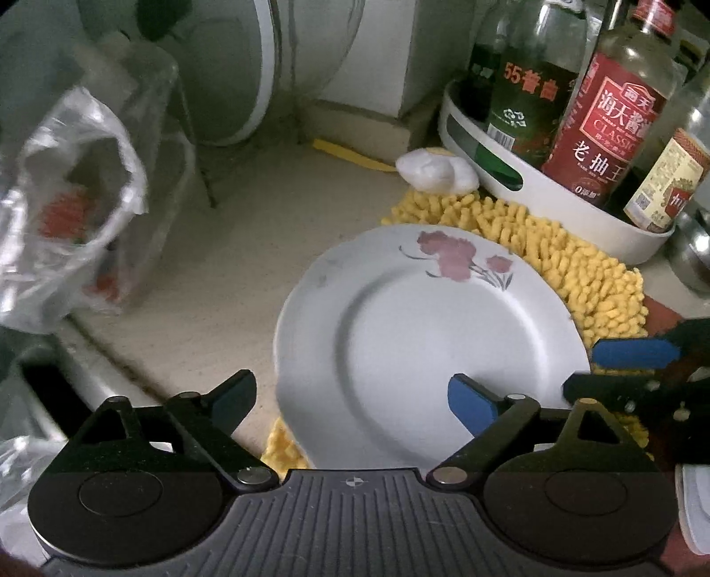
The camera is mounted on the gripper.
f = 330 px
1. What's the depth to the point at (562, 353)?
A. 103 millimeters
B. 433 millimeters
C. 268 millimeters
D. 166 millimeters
D
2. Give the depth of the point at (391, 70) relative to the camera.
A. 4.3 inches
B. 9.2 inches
B
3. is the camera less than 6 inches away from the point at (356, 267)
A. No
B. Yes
A
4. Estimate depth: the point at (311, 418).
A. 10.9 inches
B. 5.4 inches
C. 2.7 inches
B
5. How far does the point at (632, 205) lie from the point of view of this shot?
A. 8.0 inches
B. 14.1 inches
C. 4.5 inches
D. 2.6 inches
A
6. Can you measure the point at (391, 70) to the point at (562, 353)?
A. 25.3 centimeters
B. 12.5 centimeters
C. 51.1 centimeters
A
